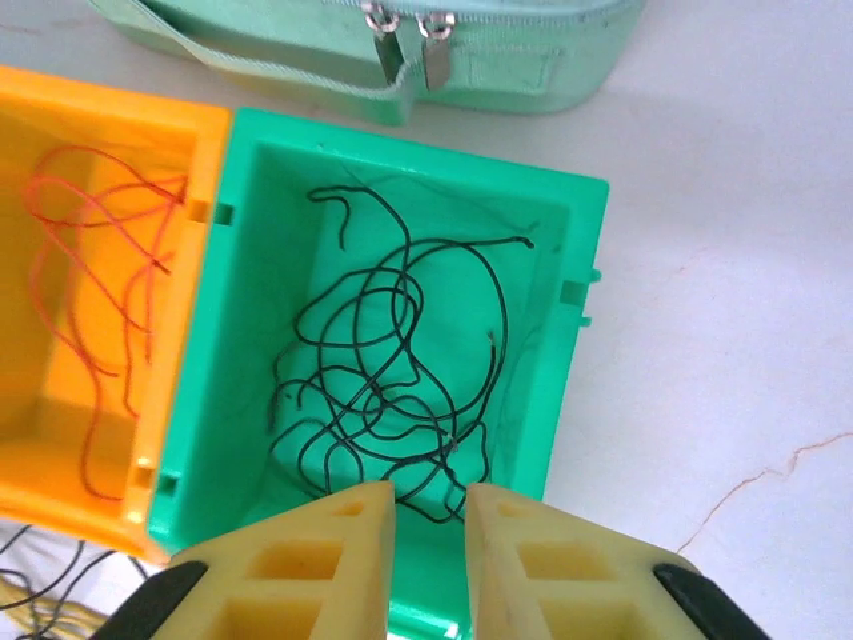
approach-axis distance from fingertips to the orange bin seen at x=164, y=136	4.9 inches
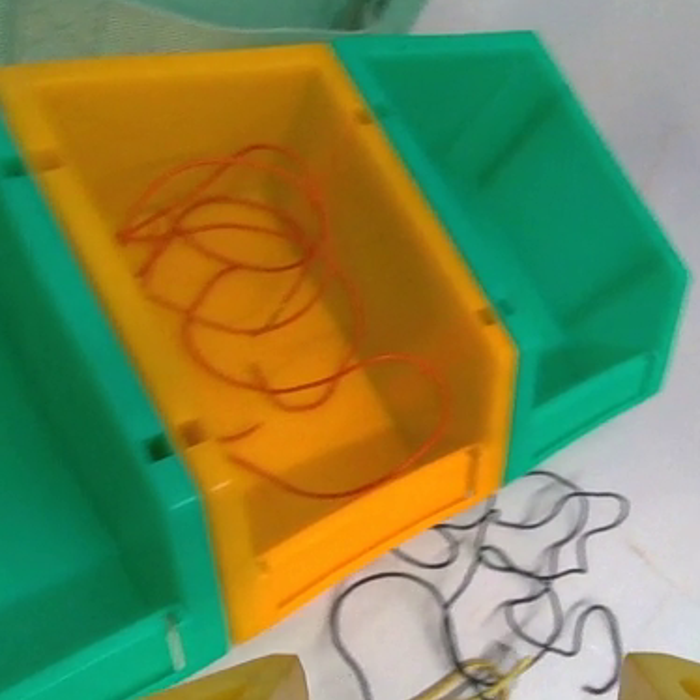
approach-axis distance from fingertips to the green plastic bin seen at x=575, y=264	11.7 inches
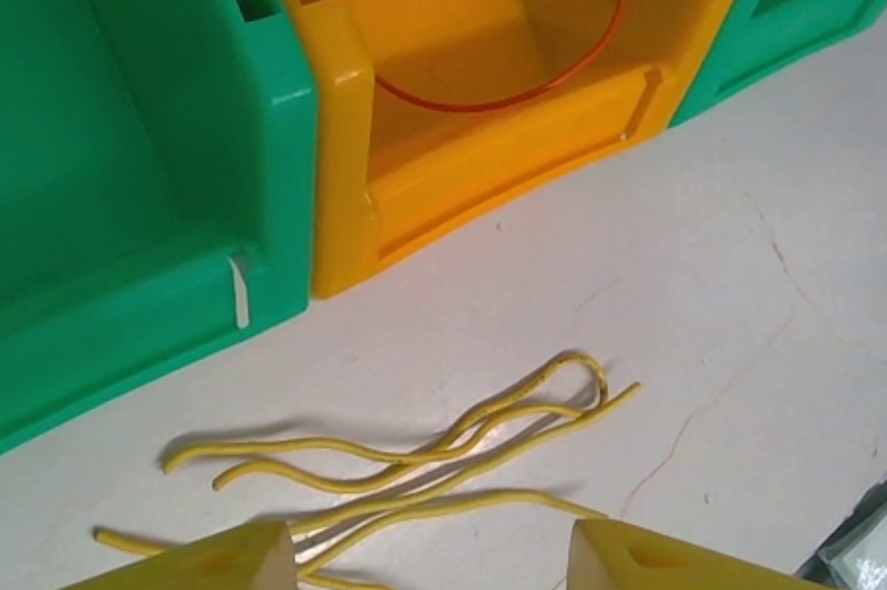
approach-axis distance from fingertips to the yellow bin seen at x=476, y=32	6.6 inches
